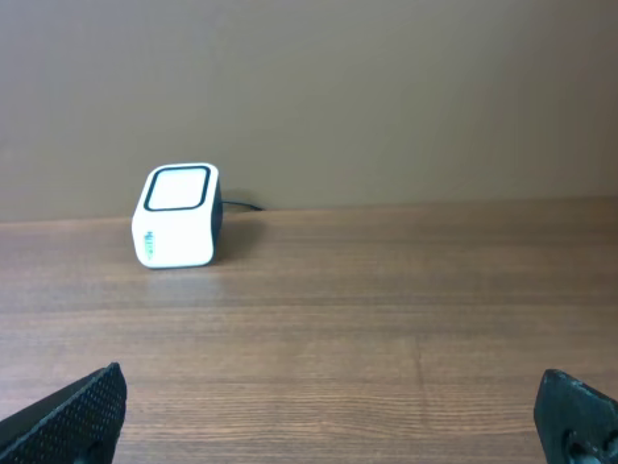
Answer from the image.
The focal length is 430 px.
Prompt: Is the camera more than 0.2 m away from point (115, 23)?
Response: yes

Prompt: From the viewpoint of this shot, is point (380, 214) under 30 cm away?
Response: no

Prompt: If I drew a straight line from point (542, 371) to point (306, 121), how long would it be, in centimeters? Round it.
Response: around 41 cm

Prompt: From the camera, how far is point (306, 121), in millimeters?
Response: around 578 mm

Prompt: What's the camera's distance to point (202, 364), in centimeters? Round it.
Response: around 36 cm

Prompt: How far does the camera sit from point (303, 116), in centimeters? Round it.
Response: around 57 cm

